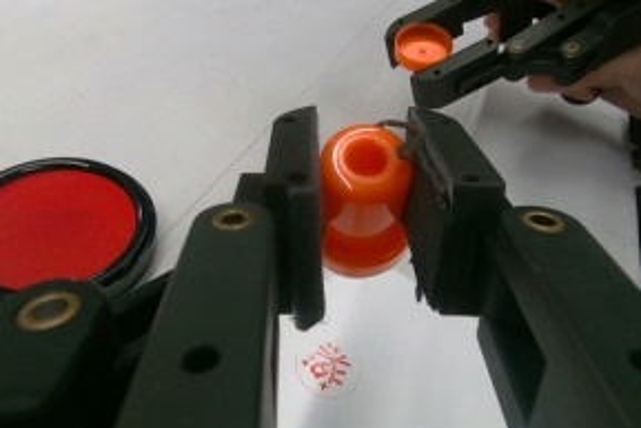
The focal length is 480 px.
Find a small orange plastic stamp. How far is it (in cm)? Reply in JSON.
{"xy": [420, 41], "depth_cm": 22.8}
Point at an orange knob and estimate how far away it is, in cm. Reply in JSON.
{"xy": [364, 174], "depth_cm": 9.7}
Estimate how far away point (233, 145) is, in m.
0.237
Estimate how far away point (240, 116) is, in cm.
25.3
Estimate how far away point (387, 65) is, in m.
0.324
